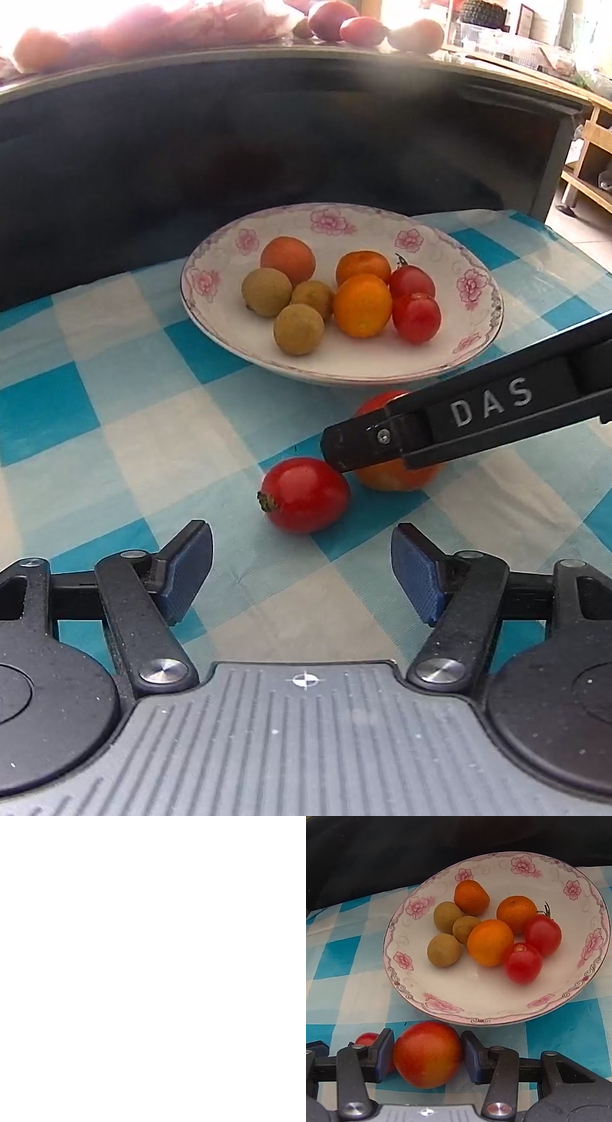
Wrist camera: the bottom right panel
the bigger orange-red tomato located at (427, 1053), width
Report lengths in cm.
3.7 cm

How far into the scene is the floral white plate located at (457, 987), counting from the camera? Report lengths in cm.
18.9 cm

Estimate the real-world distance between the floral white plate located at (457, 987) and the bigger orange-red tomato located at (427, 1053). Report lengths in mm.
77 mm

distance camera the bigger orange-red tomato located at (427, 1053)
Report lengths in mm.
122 mm

